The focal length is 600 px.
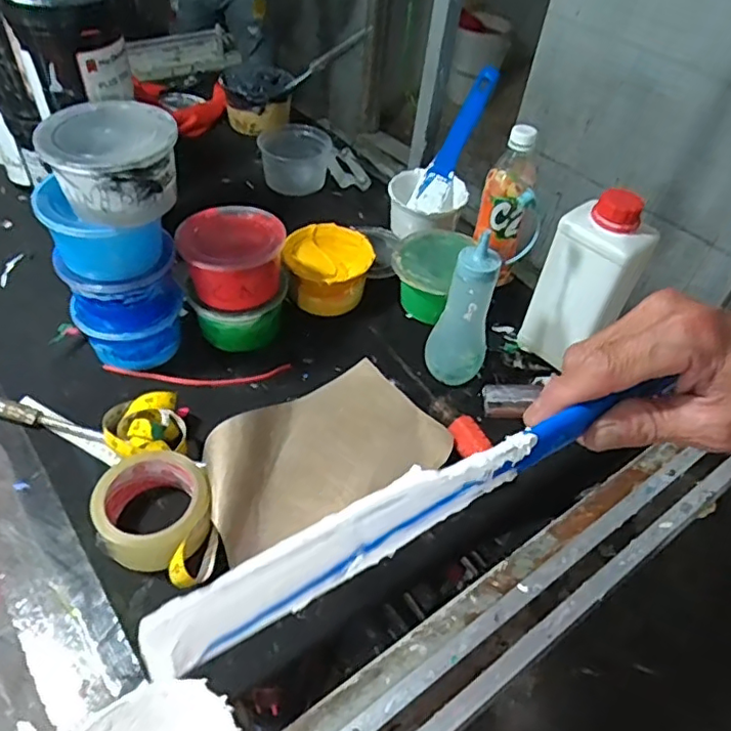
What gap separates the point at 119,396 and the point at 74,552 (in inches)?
6.96

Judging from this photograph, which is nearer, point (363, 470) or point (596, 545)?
point (596, 545)

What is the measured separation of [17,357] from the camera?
686 mm

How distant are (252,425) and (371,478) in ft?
0.437

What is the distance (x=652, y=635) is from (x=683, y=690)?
115mm

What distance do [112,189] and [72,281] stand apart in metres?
0.131

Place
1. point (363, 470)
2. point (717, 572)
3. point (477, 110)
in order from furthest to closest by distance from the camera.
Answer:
point (717, 572), point (477, 110), point (363, 470)

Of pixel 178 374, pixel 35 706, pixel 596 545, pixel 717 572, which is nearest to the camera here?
pixel 35 706

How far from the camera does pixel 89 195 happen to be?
517 millimetres

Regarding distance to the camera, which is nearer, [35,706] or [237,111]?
[35,706]

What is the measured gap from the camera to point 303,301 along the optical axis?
770mm

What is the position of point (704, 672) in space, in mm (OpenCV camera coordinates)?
(731, 661, 1303)

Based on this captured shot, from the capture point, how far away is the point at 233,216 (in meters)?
0.688

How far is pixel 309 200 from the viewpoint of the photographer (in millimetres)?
1000

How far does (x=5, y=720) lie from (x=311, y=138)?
0.843m

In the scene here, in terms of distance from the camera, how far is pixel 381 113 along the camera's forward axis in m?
2.574

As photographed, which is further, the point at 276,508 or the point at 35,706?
the point at 276,508

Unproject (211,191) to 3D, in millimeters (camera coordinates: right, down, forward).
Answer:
(-261, -294, 1023)

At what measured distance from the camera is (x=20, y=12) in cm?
59.0

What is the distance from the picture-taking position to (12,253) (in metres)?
0.817

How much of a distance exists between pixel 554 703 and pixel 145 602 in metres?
1.067

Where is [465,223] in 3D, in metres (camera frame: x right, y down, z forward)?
(0.142, -0.202, 0.863)

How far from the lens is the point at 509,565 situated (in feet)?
1.866
